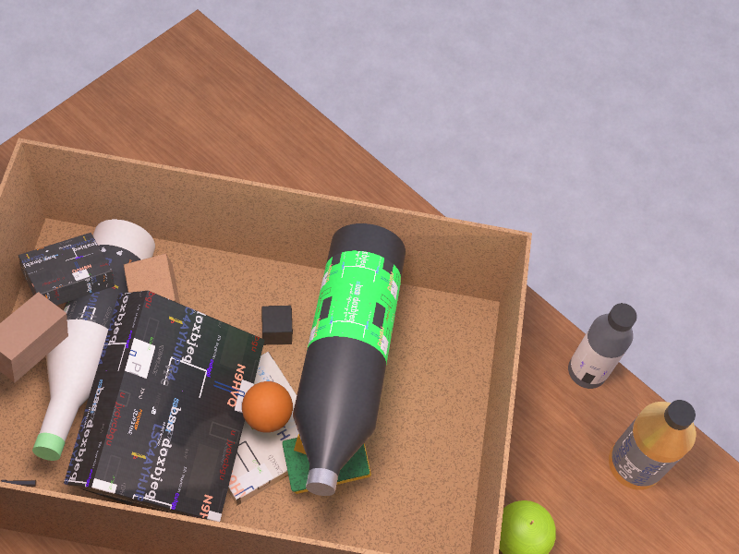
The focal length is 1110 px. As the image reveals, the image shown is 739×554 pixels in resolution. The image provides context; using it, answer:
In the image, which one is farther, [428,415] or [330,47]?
[330,47]

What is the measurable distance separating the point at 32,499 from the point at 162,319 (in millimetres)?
224

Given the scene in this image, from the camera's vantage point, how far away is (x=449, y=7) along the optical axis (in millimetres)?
2879

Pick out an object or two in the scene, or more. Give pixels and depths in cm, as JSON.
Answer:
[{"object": "box", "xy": [165, 407], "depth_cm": 117.6}, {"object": "ball", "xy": [267, 406], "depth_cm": 120.8}, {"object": "block", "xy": [276, 324], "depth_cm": 133.8}]

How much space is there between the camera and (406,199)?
148.6 centimetres

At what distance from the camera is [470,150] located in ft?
8.76

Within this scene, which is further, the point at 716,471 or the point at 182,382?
the point at 716,471

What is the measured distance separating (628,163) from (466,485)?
1.57 meters

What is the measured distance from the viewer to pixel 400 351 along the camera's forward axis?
137.6 centimetres

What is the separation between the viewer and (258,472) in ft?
4.14

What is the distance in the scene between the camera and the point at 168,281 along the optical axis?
1.27 metres

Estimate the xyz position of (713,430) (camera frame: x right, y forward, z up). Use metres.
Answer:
(0.736, 2.378, -0.329)

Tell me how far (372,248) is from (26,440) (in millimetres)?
457

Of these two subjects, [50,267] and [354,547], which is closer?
[354,547]

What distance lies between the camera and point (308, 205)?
1.29 meters

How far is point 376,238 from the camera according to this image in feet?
4.11

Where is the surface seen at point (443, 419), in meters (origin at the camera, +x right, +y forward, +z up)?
(0.090, 1.338, -0.172)

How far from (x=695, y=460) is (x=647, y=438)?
15.9 cm
